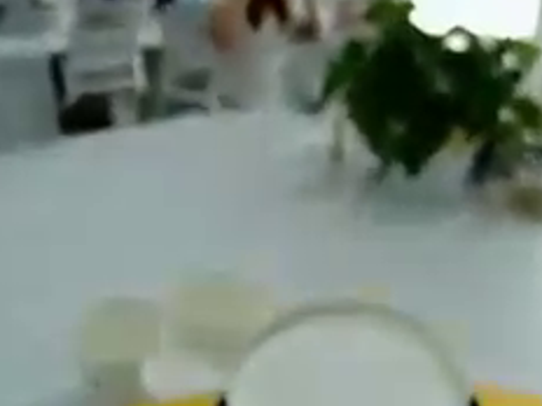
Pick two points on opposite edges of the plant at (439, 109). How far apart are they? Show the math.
Real span ~ 23.4 cm
Edge pixels: (419, 171), (466, 31)
Span in the image = sqrt((466 - 419)**2 + (171 - 31)**2) = 148 px
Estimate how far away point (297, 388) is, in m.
0.100
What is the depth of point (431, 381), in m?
0.099
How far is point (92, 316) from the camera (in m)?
0.319
